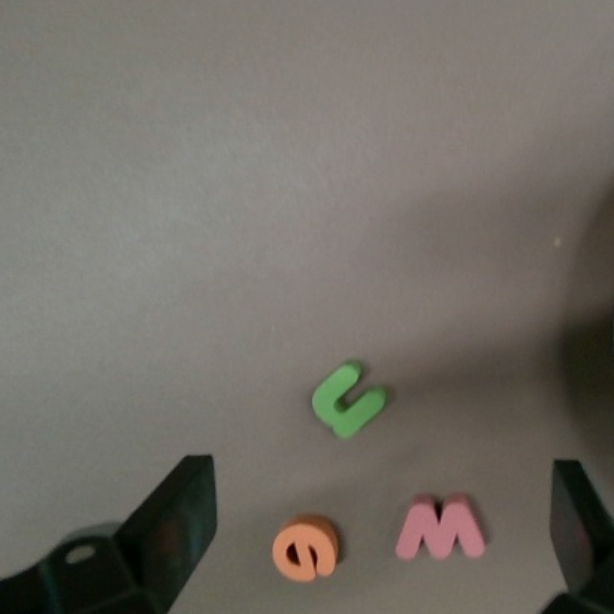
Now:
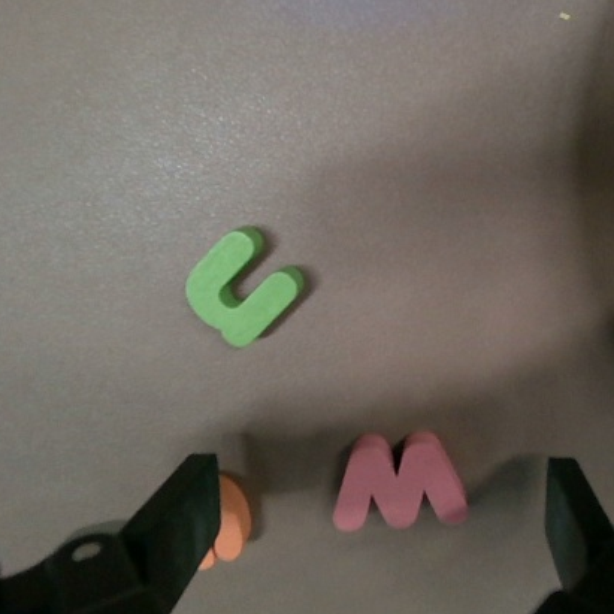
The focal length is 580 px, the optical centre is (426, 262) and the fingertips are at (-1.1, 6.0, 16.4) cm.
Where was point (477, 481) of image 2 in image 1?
[492, 529]
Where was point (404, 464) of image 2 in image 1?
[444, 515]
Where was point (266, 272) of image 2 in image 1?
[364, 390]
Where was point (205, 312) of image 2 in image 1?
[323, 416]
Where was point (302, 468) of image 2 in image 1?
[376, 516]
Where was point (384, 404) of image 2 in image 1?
[433, 476]
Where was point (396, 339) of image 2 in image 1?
[444, 435]
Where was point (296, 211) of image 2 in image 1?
[384, 352]
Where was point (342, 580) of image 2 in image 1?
[398, 592]
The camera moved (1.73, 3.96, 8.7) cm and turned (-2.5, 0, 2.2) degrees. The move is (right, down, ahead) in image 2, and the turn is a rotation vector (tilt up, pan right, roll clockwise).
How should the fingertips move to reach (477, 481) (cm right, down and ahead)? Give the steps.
Match in image 1: (492, 529)
Lens distortion: small
Corrected for the turn = (492, 529) rotated by (2.5, 0, -2.2) degrees = (500, 496)
Disparity in x = 500 - 477 = 23 px
Pixels from centre = 500 - 426 = 74 px
Depth = (focal length * move right - pixels from centre * move ahead) / disparity = (580 * 1.73 - 74 * 8.7) / 23 = (1003.4 - 643.8) / 23 = 359.6 / 23 = 15.6 cm
Right of the camera = (x - centre x) * depth / focal length = (477 - 426) * 15.6 / 580 = 1.4 cm
Down from the camera = (y - centre y) * depth / focal length = (481 - 262) * 15.6 / 580 = 5.9 cm
From the fingertips = (right, down, depth) - fingertips = (1.4, 5.9, 15.6) - (-1.1, 6.0, 16.4) = (2.5, -0.1, -0.8) cm
Between the fingers? maybe
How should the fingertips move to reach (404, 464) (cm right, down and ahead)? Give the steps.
Match in image 1: (444, 515)
Lens distortion: small
Corrected for the turn = (444, 515) rotated by (2.5, 0, -2.2) degrees = (453, 485)
Disparity in x = 453 - 404 = 49 px
Pixels from centre = 453 - 426 = 27 px
Depth = (focal length * move right - pixels from centre * move ahead) / disparity = (580 * 1.73 - 27 * 8.7) / 49 = (1003.4 - 234.9) / 49 = 768.5 / 49 = 15.7 cm
Right of the camera = (x - centre x) * depth / focal length = (404 - 426) * 15.7 / 580 = -0.6 cm
Down from the camera = (y - centre y) * depth / focal length = (464 - 262) * 15.7 / 580 = 5.5 cm
From the fingertips = (right, down, depth) - fingertips = (-0.6, 5.5, 15.7) - (-1.1, 6.0, 16.4) = (0.5, -0.5, -0.7) cm
Between the fingers? yes
